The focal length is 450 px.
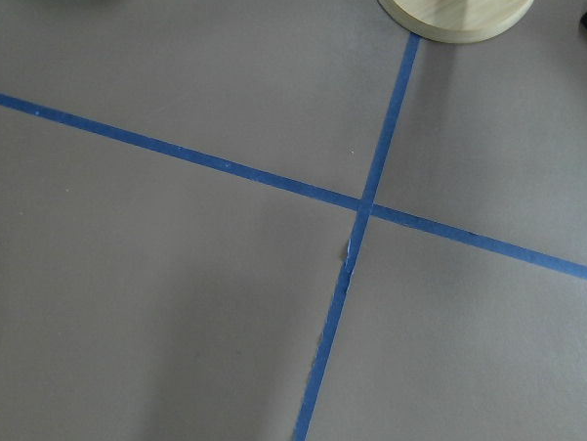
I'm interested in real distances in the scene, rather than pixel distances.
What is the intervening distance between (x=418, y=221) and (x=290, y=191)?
0.11 m

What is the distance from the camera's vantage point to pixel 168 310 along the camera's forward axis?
1.176ft

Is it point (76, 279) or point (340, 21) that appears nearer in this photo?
point (76, 279)

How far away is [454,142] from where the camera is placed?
369mm

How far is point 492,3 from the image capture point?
0.37 m

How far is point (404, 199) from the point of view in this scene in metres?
0.36

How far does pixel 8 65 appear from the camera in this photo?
39.3 cm

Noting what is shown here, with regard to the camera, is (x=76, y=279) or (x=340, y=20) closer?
(x=76, y=279)

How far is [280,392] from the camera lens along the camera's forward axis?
347 mm

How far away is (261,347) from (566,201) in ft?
0.89

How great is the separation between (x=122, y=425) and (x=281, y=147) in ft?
0.82

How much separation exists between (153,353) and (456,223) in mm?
259

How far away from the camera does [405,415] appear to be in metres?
0.34

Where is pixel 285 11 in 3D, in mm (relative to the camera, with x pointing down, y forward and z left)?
(-182, 391, 7)

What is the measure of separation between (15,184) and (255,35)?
23.7cm

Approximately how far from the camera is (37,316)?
36.2 centimetres

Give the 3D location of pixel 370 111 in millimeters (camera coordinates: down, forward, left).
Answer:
(-91, 375, -64)

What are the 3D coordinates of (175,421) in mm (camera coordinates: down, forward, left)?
(153, 347, 90)

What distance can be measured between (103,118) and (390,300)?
11.06 inches

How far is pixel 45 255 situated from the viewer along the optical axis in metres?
0.37
